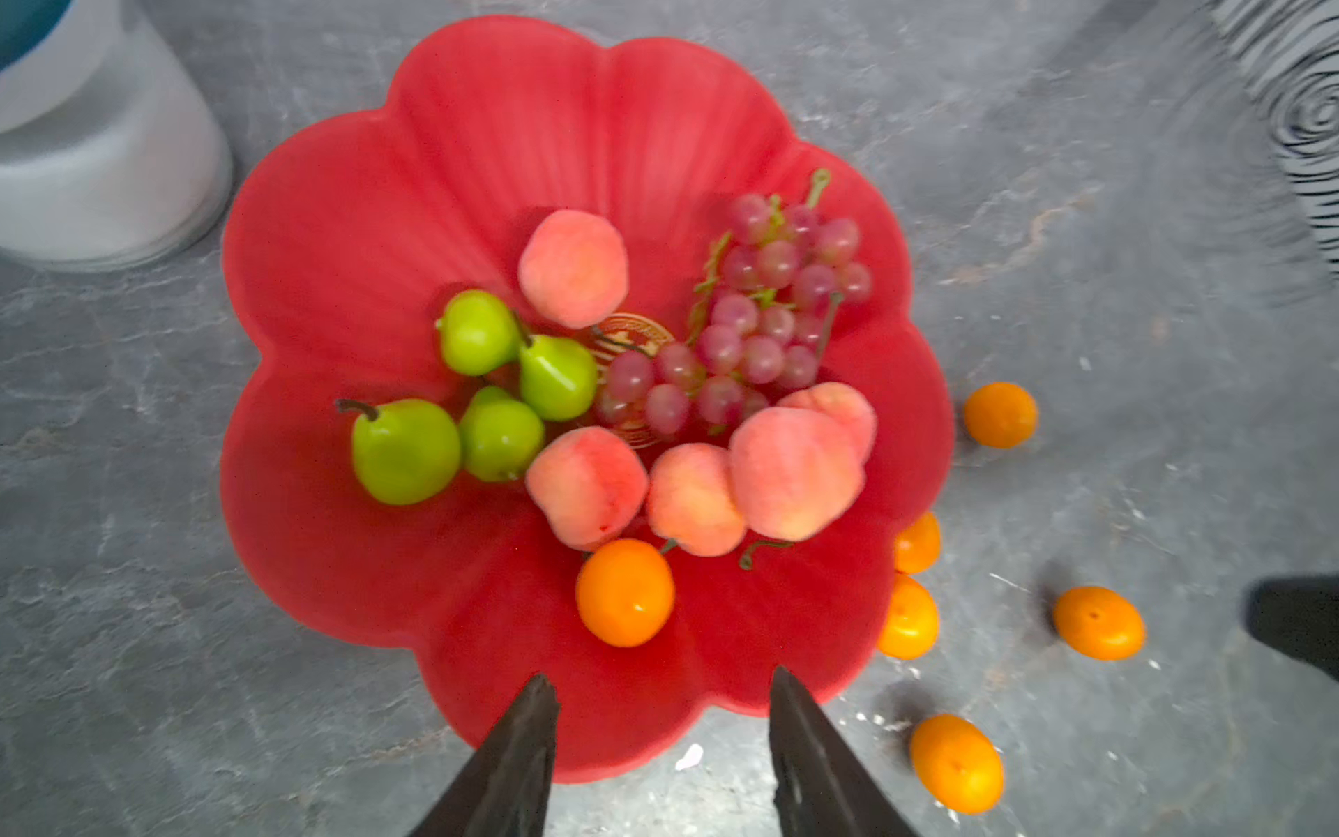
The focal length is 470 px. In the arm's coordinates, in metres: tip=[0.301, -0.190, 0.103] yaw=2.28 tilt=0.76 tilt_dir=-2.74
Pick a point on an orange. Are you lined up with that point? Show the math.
Orange: at (625, 582)
Going straight down, the gripper lands at: (608, 642)
Offset right in the image ≈ 0.005 m
Offset up in the image ≈ 0.018 m
Image right, in the arm's axes = (cos(yaw), sin(yaw)) = (cos(2.28), sin(2.28)) = (-0.651, 0.759)
Image up, in the arm's axes = (-sin(yaw), cos(yaw)) = (-0.759, -0.651)
Move = offset right × image right + offset up × image up = 0.005 × (-0.651, 0.759) + 0.018 × (-0.759, -0.651) = (-0.017, -0.008) m
Target = tip + move = (0.301, -0.190) + (-0.017, -0.008) = (0.284, -0.198) m
Length of the move = √((-0.017)² + (-0.008)²) = 0.019 m
Lined up (within 0.02 m)? 0.019 < 0.02, so yes
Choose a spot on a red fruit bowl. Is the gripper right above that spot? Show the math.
Red fruit bowl: at (392, 210)
Going straight down, the gripper lands at: (608, 642)
Offset right in the image ≈ -0.081 m
Offset up in the image ≈ 0.139 m
Image right, in the arm's axes = (cos(yaw), sin(yaw)) = (cos(2.28), sin(2.28)) = (-0.651, 0.759)
Image up, in the arm's axes = (-sin(yaw), cos(yaw)) = (-0.759, -0.651)
Move = offset right × image right + offset up × image up = -0.081 × (-0.651, 0.759) + 0.139 × (-0.759, -0.651) = (-0.053, -0.152) m
Target = tip + move = (0.301, -0.190) + (-0.053, -0.152) = (0.248, -0.342) m
Length of the move = √((-0.053)² + (-0.152)²) = 0.161 m
Lined up (within 0.02 m)? 0.161 ≥ 0.02, so no
